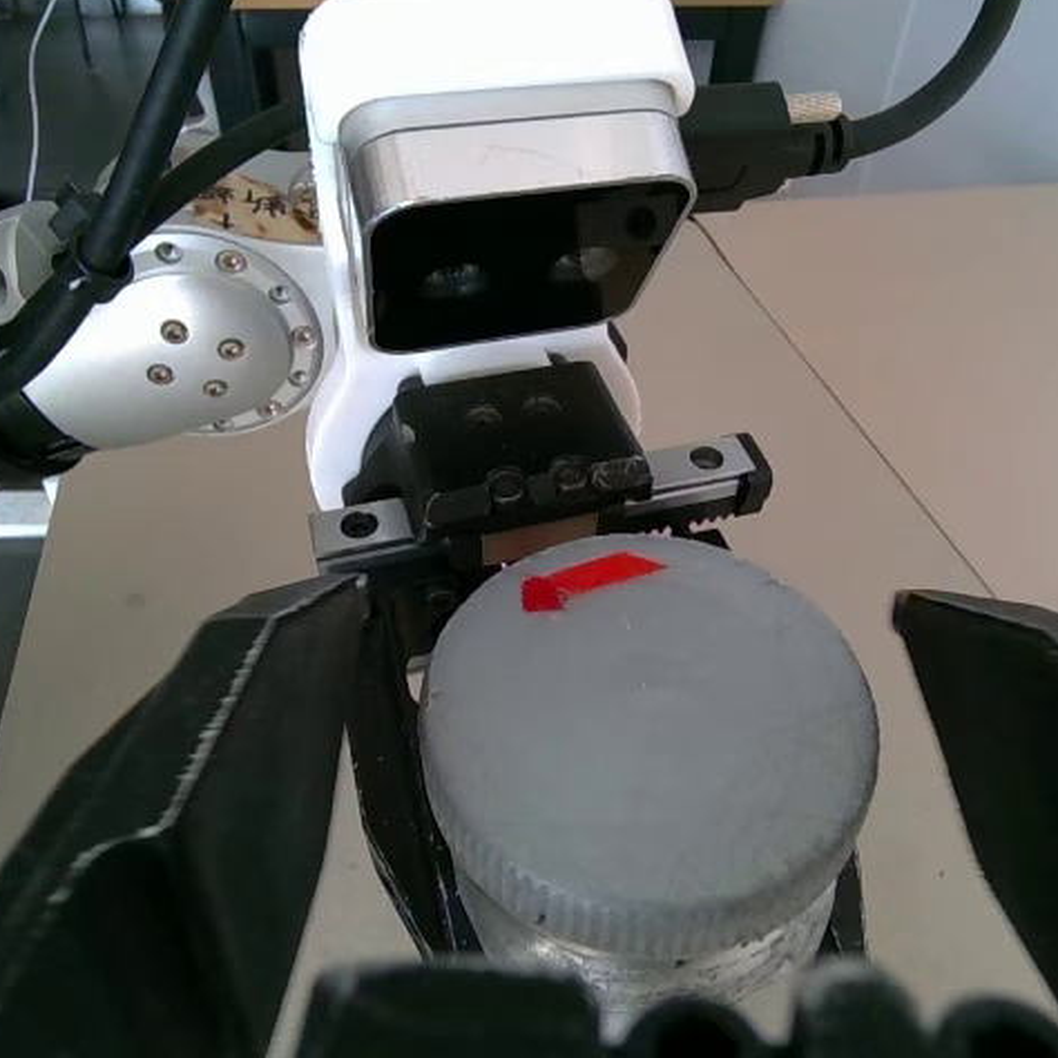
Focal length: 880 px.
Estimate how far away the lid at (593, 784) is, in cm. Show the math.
Physical size ≈ 4.6 cm
Edges: (437, 819), (875, 721)
Size in pixels = √((875 - 437)² + (819 - 721)²) = 449 px
Distance from the camera = focal length · physical size / size in pixels = 880 · 4.6 / 449 = 9.0 cm
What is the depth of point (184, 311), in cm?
19.2
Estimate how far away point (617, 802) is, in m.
0.083
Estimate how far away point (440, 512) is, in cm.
12.7
